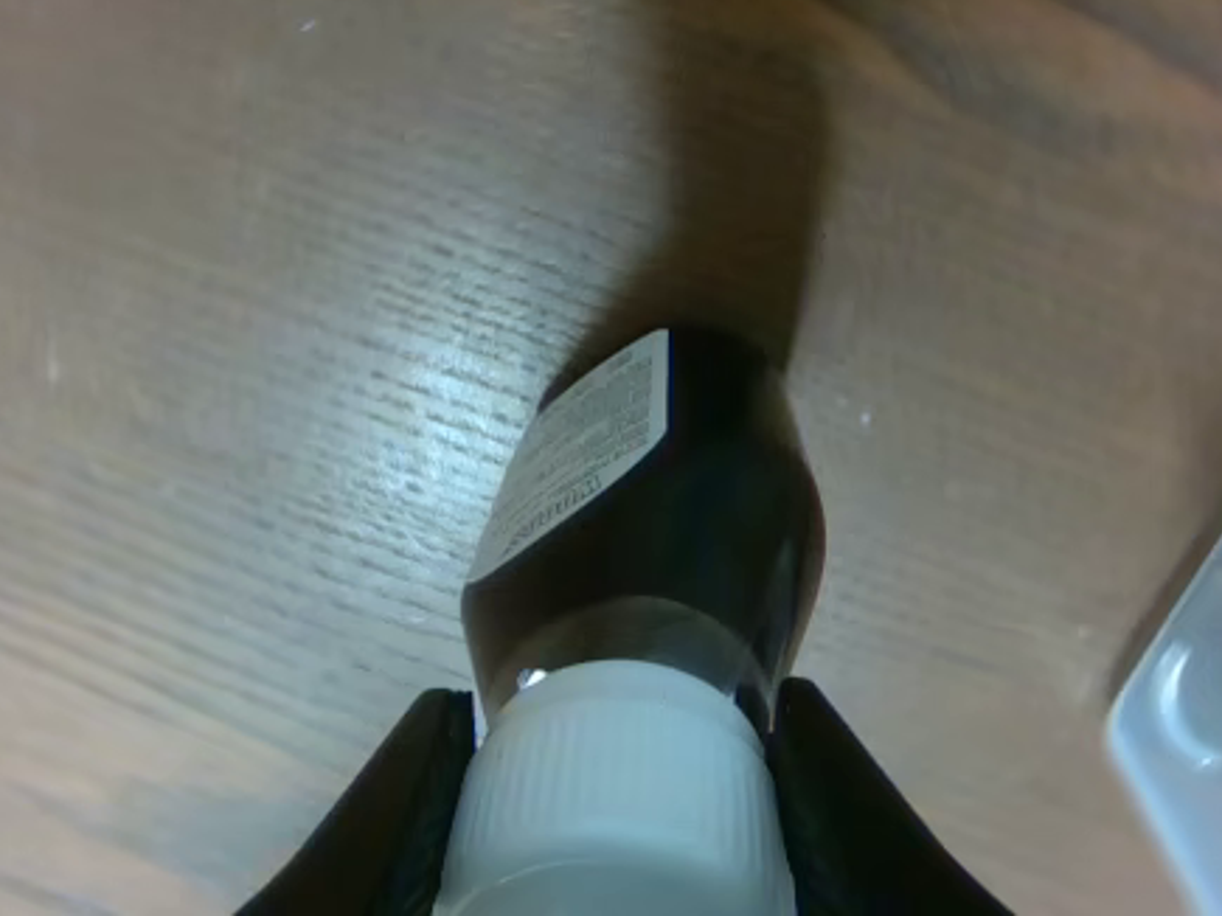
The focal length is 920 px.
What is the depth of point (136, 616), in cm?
20.1
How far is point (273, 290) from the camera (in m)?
0.171
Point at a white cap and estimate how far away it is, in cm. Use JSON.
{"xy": [619, 805], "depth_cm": 6.8}
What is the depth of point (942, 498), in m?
0.174
